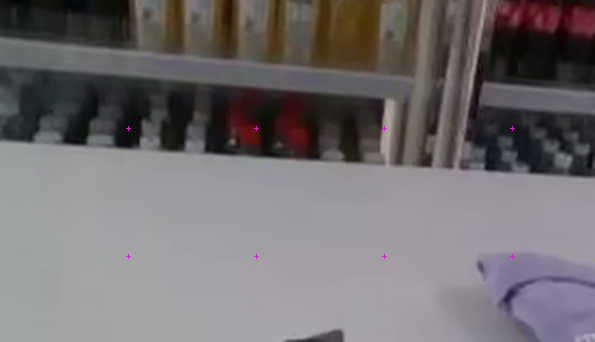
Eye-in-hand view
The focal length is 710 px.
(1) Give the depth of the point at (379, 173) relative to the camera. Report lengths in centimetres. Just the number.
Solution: 62.2
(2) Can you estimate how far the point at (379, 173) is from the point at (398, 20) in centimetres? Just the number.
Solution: 56.4
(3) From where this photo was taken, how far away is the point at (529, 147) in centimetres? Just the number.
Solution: 131.8
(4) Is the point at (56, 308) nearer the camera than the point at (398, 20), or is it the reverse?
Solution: point at (56, 308)
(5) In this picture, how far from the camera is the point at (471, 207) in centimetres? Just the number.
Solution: 57.4
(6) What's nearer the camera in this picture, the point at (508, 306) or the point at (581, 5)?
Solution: point at (508, 306)
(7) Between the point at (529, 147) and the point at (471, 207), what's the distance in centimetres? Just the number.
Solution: 80.7
